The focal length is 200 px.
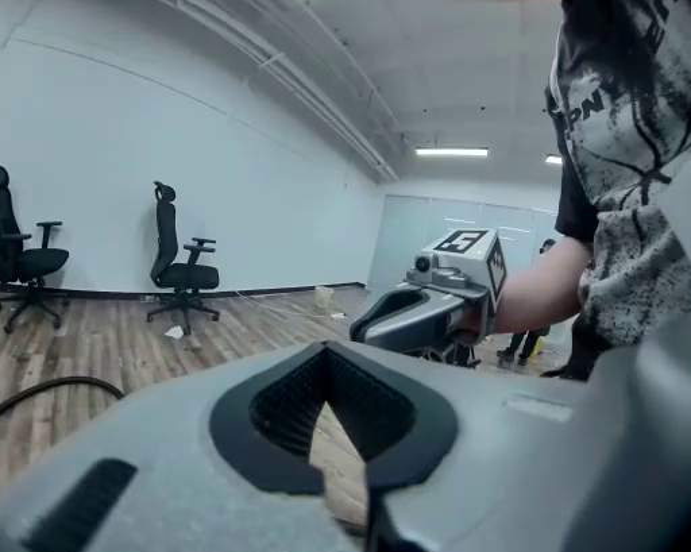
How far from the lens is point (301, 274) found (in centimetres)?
326.8

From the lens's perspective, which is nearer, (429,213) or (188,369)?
(188,369)

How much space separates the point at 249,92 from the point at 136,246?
2108 mm

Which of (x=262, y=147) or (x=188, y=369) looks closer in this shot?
(x=188, y=369)

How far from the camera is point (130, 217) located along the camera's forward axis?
1.168 metres

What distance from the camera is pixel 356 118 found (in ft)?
9.395

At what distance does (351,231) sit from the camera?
417.0cm

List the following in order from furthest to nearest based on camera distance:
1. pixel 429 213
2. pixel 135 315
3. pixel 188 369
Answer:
pixel 429 213 > pixel 135 315 > pixel 188 369

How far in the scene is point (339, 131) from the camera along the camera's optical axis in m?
2.667

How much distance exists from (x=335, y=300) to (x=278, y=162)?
90.64 inches

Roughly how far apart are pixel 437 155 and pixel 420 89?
178.5cm

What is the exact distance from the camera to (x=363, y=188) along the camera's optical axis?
4.190m

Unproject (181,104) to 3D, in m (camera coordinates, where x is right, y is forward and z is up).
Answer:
(-1.534, 1.158, 1.598)

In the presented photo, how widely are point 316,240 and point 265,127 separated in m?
1.898

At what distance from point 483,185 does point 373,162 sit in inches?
92.83

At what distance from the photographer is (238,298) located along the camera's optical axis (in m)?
2.356

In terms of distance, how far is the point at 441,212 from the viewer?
413.2 centimetres

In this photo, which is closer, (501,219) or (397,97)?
(397,97)

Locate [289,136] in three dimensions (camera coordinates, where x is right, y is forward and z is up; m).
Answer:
(-0.735, 2.336, 1.895)

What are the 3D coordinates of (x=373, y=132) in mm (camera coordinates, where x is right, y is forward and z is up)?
(605, 3405, 2740)

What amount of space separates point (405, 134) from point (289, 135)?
8.893ft

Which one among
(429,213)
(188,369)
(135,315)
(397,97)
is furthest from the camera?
(429,213)

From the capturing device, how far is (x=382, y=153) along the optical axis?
12.778ft
